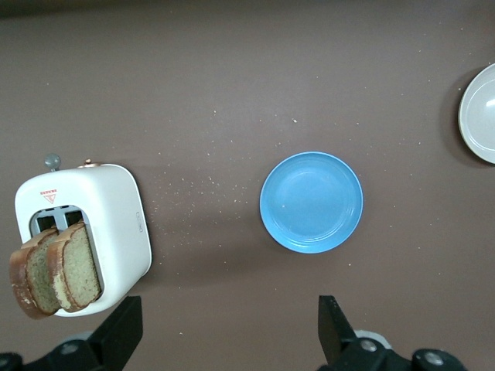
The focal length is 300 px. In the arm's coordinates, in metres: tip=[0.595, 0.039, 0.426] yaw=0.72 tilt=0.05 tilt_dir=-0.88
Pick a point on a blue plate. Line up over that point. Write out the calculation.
Blue plate: at (312, 192)
Going straight down, the gripper lands at: (245, 189)
Offset right in the image: about 0.131 m
Offset up in the image: about -0.008 m
Image right, in the arm's axes = (cos(yaw), sin(yaw)) = (cos(0.72), sin(0.72)) = (0.752, 0.659)
Image up, in the arm's axes = (-sin(yaw), cos(yaw)) = (-0.659, 0.752)
Move = offset right * image right + offset up * image up = 0.131 * (0.752, 0.659) + (-0.008) * (-0.659, 0.752) = (0.104, 0.080) m
Target = tip + move = (0.595, 0.039) + (0.104, 0.080) = (0.699, 0.119) m
Distance to move = sqrt(0.104^2 + 0.080^2) = 0.131 m
Lined up before moving (within 0.02 m)? 0.131 >= 0.02, so no
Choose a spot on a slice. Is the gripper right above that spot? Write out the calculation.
Slice: at (76, 286)
Going straight down, the gripper lands at: (245, 189)
Offset right in the image: about -0.219 m
Offset up in the image: about -0.091 m
Image right, in the arm's axes = (cos(yaw), sin(yaw)) = (cos(0.72), sin(0.72)) = (0.752, 0.659)
Image up, in the arm's axes = (-sin(yaw), cos(yaw)) = (-0.659, 0.752)
Move = offset right * image right + offset up * image up = -0.219 * (0.752, 0.659) + (-0.091) * (-0.659, 0.752) = (-0.105, -0.213) m
Target = tip + move = (0.595, 0.039) + (-0.105, -0.213) = (0.490, -0.174) m
Distance to move = sqrt((-0.105)^2 + (-0.213)^2) = 0.237 m
Lined up (within 0.02 m)? 0.237 >= 0.02, so no
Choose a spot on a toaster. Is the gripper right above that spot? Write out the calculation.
Toaster: at (98, 193)
Going straight down, the gripper lands at: (245, 189)
Offset right in the image: about -0.212 m
Offset up in the image: about 0.022 m
Image right, in the arm's axes = (cos(yaw), sin(yaw)) = (cos(0.72), sin(0.72)) = (0.752, 0.659)
Image up, in the arm's axes = (-sin(yaw), cos(yaw)) = (-0.659, 0.752)
Move = offset right * image right + offset up * image up = -0.212 * (0.752, 0.659) + 0.022 * (-0.659, 0.752) = (-0.174, -0.123) m
Target = tip + move = (0.595, 0.039) + (-0.174, -0.123) = (0.421, -0.084) m
Distance to move = sqrt((-0.174)^2 + (-0.123)^2) = 0.213 m
Lined up (within 0.02 m)? 0.213 >= 0.02, so no
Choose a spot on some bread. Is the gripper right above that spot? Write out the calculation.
Bread: at (33, 291)
Going straight down, the gripper lands at: (245, 189)
Offset right in the image: about -0.264 m
Offset up in the image: about -0.088 m
Image right, in the arm's axes = (cos(yaw), sin(yaw)) = (cos(0.72), sin(0.72)) = (0.752, 0.659)
Image up, in the arm's axes = (-sin(yaw), cos(yaw)) = (-0.659, 0.752)
Move = offset right * image right + offset up * image up = -0.264 * (0.752, 0.659) + (-0.088) * (-0.659, 0.752) = (-0.141, -0.240) m
Target = tip + move = (0.595, 0.039) + (-0.141, -0.240) = (0.454, -0.201) m
Distance to move = sqrt((-0.141)^2 + (-0.240)^2) = 0.278 m
Lined up (within 0.02 m)? 0.278 >= 0.02, so no
